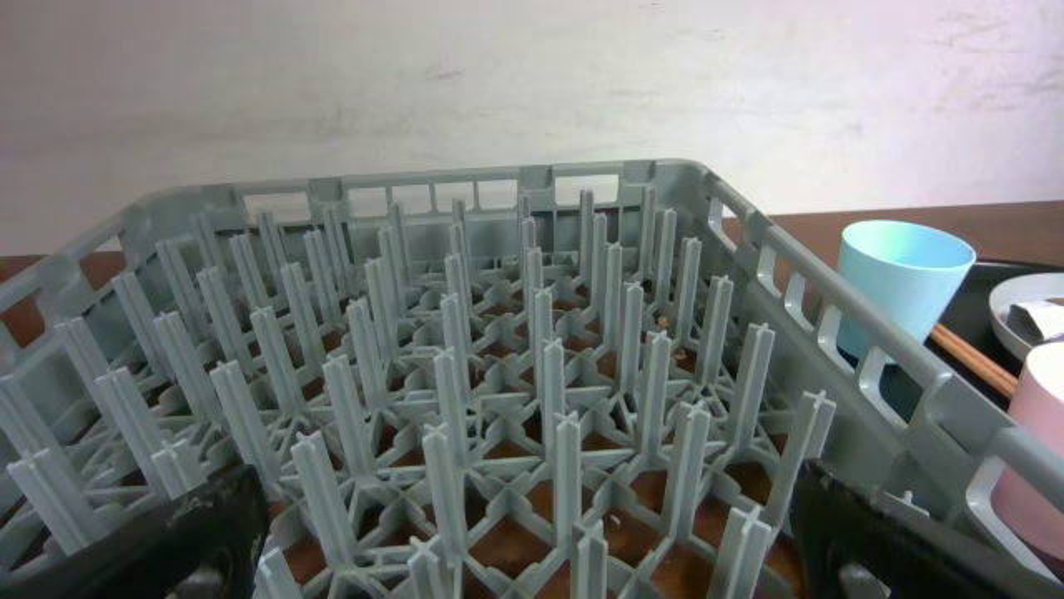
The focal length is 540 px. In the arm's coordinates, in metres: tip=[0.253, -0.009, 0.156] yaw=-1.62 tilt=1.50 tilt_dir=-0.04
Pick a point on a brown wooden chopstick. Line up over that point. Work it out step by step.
Brown wooden chopstick: at (985, 366)
Going straight down, the gripper lands: below the picture
Error right in the picture ≈ 0.311 m
Error up in the picture ≈ 0.237 m
Picture right, in the arm's axes = (cos(yaw), sin(yaw)) = (cos(-1.62), sin(-1.62)) = (-0.049, -0.999)
Picture up, in the arm's axes = (-sin(yaw), cos(yaw)) = (0.999, -0.049)
Move = error right * picture right + error up * picture up = 0.311 * (-0.049, -0.999) + 0.237 * (0.999, -0.049) = (0.222, -0.322) m
Goal = tip + move = (0.253, -0.009) + (0.222, -0.322) = (0.475, -0.331) m
Length of the move = sqrt(0.222^2 + (-0.322)^2) = 0.391 m
Lined up before moving (within 0.02 m)? 0.391 >= 0.02, so no
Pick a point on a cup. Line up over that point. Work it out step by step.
Cup: at (891, 280)
Going straight down, the gripper lands: below the picture
Error right in the picture ≈ 0.227 m
Error up in the picture ≈ 0.240 m
Picture right, in the arm's axes = (cos(yaw), sin(yaw)) = (cos(-1.62), sin(-1.62)) = (-0.049, -0.999)
Picture up, in the arm's axes = (-sin(yaw), cos(yaw)) = (0.999, -0.049)
Move = error right * picture right + error up * picture up = 0.227 * (-0.049, -0.999) + 0.240 * (0.999, -0.049) = (0.229, -0.239) m
Goal = tip + move = (0.253, -0.009) + (0.229, -0.239) = (0.482, -0.248) m
Length of the move = sqrt(0.229^2 + (-0.239)^2) = 0.331 m
Lined up before moving (within 0.02 m)? 0.331 >= 0.02, so no
